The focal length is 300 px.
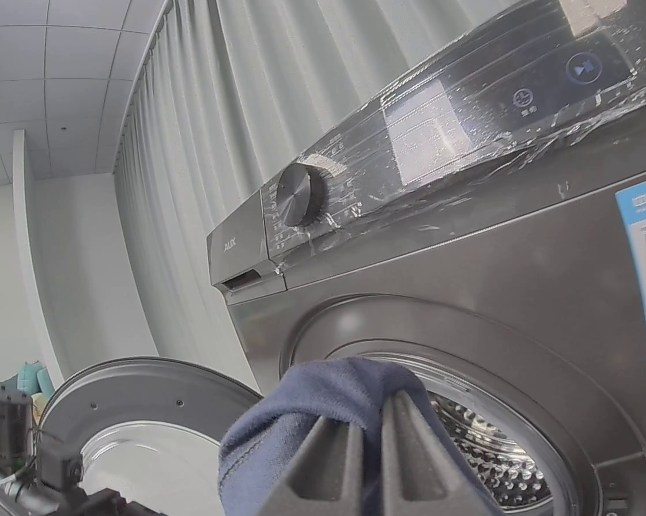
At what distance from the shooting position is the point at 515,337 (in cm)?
17.4

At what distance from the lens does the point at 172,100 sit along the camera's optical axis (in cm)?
177.3

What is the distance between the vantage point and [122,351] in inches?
132.12

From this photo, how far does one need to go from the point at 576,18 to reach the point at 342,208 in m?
0.208

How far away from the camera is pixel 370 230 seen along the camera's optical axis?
0.760ft

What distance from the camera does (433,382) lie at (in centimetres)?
23.4

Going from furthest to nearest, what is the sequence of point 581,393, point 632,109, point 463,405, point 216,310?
1. point 216,310
2. point 463,405
3. point 581,393
4. point 632,109

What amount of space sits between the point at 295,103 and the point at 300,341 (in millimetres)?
901

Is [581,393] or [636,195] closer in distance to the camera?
[636,195]

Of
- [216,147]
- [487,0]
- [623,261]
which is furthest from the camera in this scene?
[216,147]

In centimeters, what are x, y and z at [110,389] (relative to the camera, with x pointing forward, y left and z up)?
(36.0, 29.5, -18.4)

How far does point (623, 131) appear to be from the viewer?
95 mm

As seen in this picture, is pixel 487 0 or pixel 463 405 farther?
pixel 487 0

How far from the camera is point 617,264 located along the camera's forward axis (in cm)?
11.5

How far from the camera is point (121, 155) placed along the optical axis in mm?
3264

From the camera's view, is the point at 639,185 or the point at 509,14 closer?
the point at 639,185

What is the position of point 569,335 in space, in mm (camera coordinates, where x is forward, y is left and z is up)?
(144, -148, -52)

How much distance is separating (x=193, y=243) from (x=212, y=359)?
840 mm

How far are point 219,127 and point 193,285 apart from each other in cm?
109.5

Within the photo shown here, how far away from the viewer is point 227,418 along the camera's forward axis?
388 mm

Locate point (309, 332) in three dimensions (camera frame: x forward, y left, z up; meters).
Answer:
(0.353, 0.016, -0.087)

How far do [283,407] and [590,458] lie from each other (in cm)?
24.5

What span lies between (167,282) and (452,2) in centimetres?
268.1
